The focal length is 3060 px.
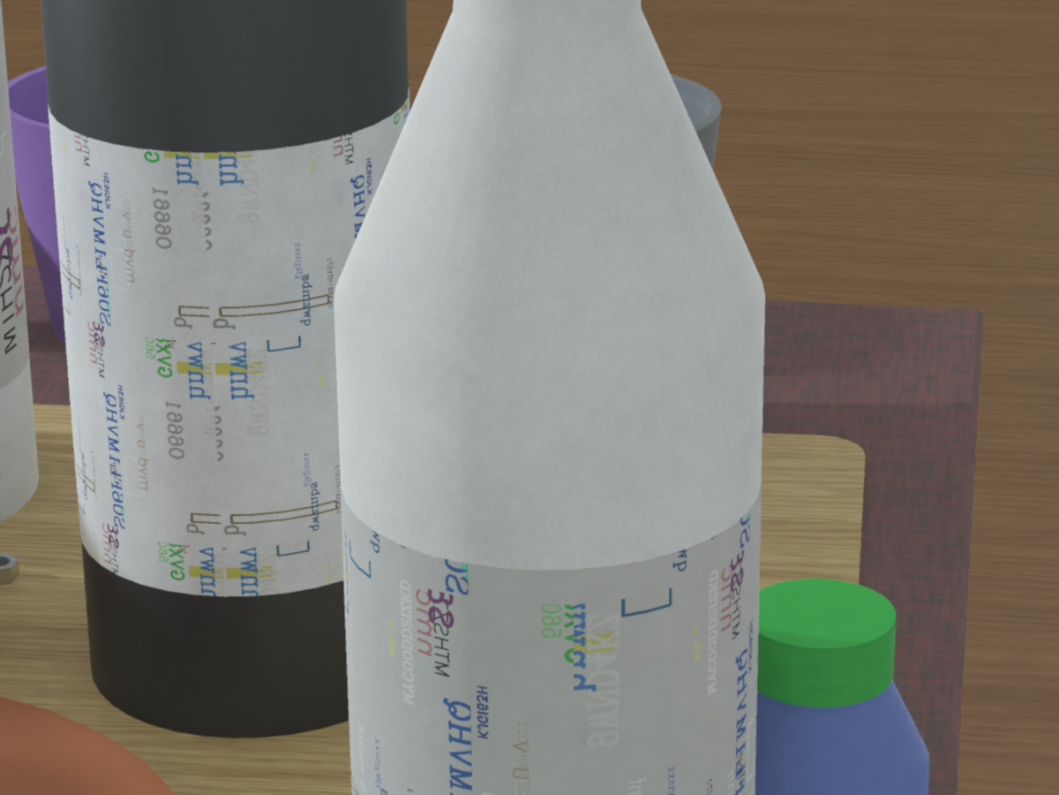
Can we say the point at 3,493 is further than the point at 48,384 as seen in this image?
No

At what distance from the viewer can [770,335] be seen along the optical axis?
1022 millimetres

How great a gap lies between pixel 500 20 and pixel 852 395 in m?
0.48

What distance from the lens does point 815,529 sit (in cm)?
87.8

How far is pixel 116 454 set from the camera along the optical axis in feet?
2.46

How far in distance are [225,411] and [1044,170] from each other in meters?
2.72

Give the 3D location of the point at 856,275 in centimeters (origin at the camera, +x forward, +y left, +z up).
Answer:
(307.1, -32.9, 12.3)

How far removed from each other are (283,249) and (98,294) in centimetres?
4.9

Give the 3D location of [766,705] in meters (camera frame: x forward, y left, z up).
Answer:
(0.600, -0.046, -0.060)

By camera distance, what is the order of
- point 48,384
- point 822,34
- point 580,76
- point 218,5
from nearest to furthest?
1. point 580,76
2. point 218,5
3. point 48,384
4. point 822,34

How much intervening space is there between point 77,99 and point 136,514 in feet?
0.34

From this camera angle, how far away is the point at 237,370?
731mm

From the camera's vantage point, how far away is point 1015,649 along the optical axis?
7.655 feet

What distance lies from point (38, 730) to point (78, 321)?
0.10 metres

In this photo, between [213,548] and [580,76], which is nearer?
[580,76]

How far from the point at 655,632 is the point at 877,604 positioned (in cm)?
9.0

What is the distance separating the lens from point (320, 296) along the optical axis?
730mm

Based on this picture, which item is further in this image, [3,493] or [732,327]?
[3,493]

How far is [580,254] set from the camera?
0.51 m

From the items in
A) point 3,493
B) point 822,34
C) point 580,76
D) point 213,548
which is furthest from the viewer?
point 822,34

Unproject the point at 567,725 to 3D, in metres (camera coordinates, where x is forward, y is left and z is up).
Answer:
(0.531, -0.007, -0.057)

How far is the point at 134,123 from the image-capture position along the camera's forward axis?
0.71 meters

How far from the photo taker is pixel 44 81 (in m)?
1.03
